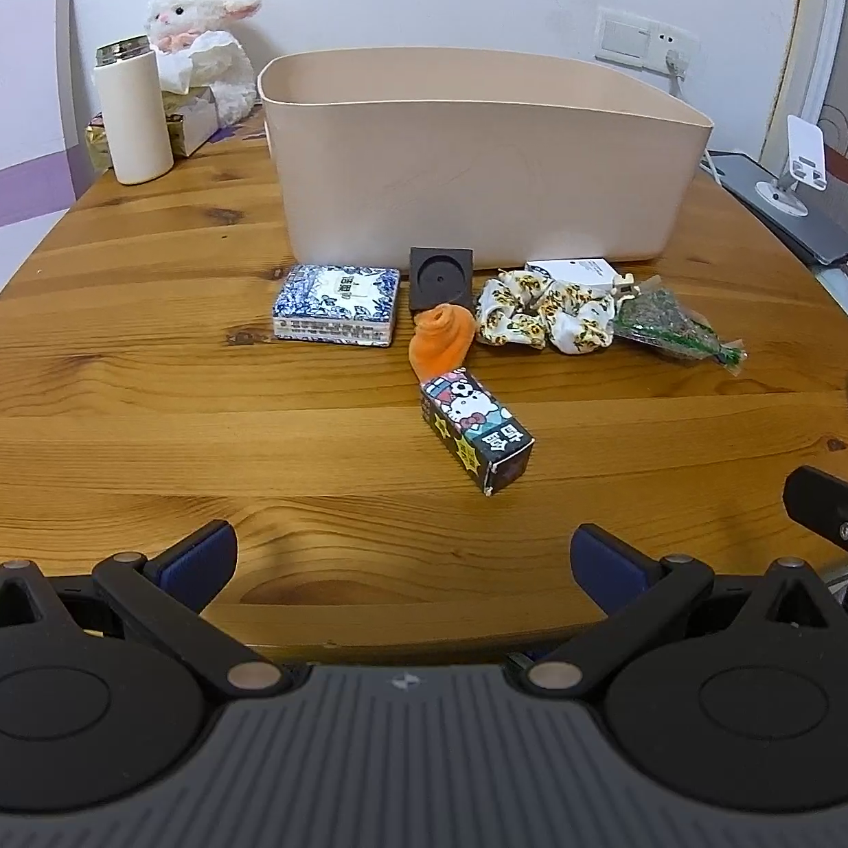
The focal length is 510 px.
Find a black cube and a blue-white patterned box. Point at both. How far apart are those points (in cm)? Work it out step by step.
Black cube: at (441, 279), depth ≈ 25.6 cm
Blue-white patterned box: at (337, 306), depth ≈ 25.4 cm
Gap across the image ≈ 5.5 cm
Depth gap = 25.6 - 25.4 = 0.2 cm
Straight-line distance = √(gap across the image² + depth gap²) = √(5.5² + 0.2²) = 5.5 cm
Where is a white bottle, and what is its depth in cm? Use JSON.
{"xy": [134, 121], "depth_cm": 38.3}
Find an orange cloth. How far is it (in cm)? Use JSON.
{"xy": [440, 340], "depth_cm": 21.9}
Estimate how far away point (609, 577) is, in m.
0.11
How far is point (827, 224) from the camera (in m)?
0.56
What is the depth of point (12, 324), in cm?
28.1
